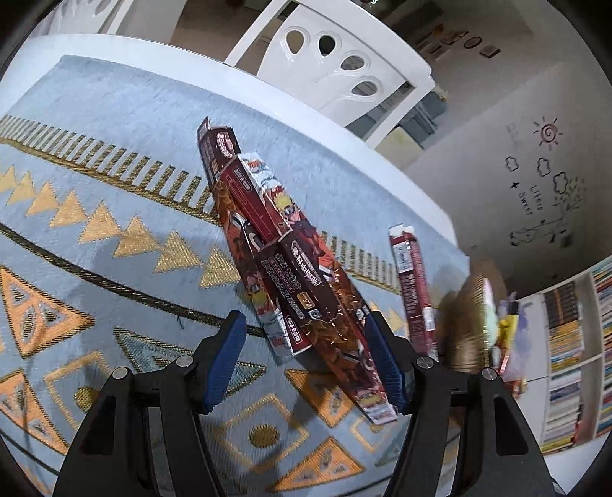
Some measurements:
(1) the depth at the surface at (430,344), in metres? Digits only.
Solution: 0.192
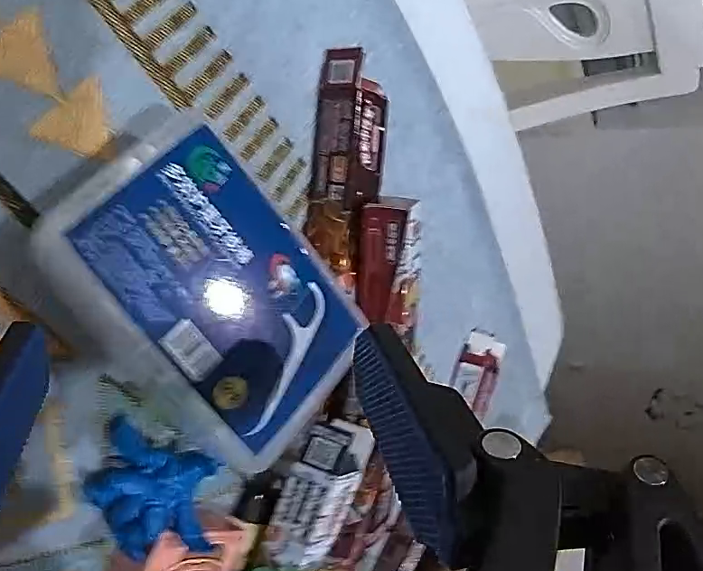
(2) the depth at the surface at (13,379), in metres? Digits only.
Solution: 0.084
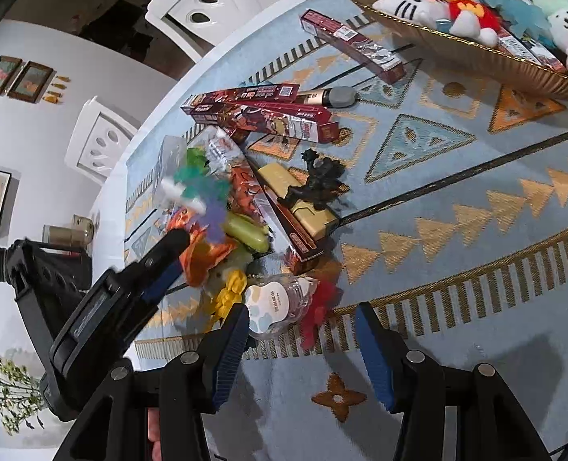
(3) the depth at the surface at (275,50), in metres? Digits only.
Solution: 0.251
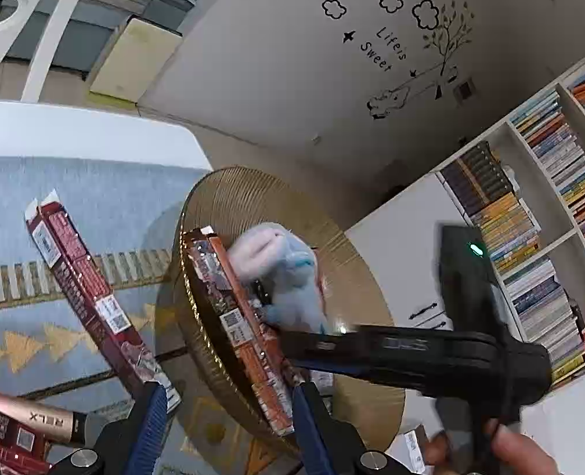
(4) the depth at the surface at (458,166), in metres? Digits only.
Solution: 1.330
